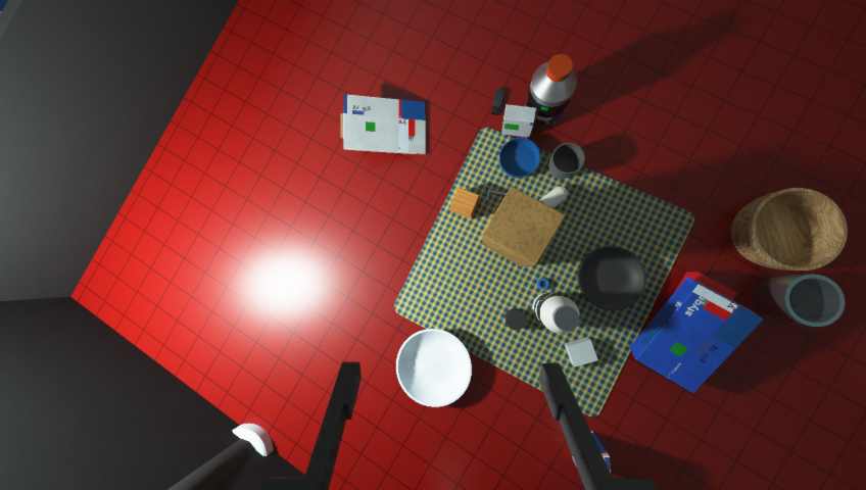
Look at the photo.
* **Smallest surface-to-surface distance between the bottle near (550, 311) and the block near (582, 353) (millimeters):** 34 mm
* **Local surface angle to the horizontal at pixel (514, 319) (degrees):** 0 degrees
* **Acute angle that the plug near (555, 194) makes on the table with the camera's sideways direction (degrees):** 38 degrees
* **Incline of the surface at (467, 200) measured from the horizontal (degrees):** 0 degrees
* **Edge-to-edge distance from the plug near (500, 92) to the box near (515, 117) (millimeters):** 14 mm
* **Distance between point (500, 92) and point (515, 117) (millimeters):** 89 mm
